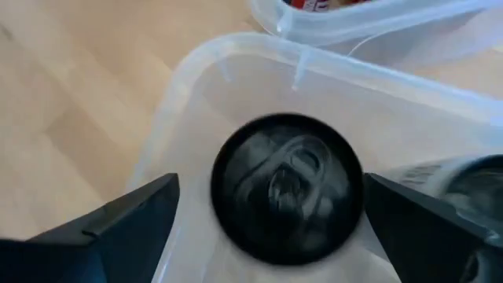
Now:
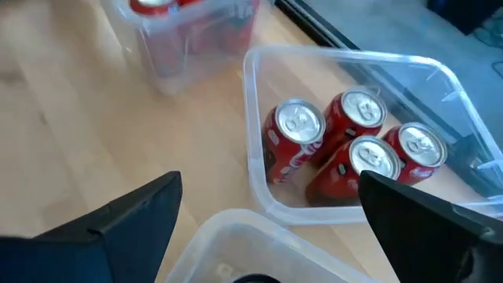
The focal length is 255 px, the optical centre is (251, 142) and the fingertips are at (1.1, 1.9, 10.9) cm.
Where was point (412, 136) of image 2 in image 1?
out of view
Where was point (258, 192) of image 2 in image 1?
[258, 4]
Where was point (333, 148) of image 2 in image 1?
out of view
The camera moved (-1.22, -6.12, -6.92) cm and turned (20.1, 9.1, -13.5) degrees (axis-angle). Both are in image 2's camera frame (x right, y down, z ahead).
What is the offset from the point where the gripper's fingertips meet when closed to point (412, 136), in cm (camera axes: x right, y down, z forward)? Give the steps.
In image 1: out of view, so can't triangulate
Depth by eye: about 27.5 cm
Right of the camera = (x - centre x) * depth / focal length = (412 - 251) * 27.5 / 255 = 17.4 cm
Down from the camera = (y - centre y) * depth / focal length = (136 - 142) * 27.5 / 255 = -0.6 cm
From the fingertips = (right, down, depth) - fingertips = (17.4, -0.6, 27.5) - (1.1, 1.9, 10.9) = (16.3, -2.5, 16.6) cm
If I closed now, would that point be between the fingertips? no
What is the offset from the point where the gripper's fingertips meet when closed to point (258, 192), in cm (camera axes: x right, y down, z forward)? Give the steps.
In image 1: (258, 4)
Lens distortion: small
Without the rotation = (258, 4) rotated by (-20.1, -9.1, 13.5) degrees = (238, 104)
Parallax in y = 104 - 192 = -88 px
Pixels from centre = 104 - 142 = -38 px
Depth = (focal length * move down - pixels from centre * move ahead) / parallax = (255 * (-6.12) - (-38) * (-6.92)) / (-88) = (-1560.6 - 262.96) / (-88) = -1823.56 / (-88) = 20.7 cm
Right of the camera = (x - centre x) * depth / focal length = (258 - 251) * 20.7 / 255 = 0.6 cm
Down from the camera = (y - centre y) * depth / focal length = (192 - 142) * 20.7 / 255 = 4.1 cm
From the fingertips = (right, down, depth) - fingertips = (0.6, 4.1, 20.7) - (1.1, 1.9, 10.9) = (-0.5, 2.2, 9.8) cm
If I closed now, would that point be between the fingertips? no
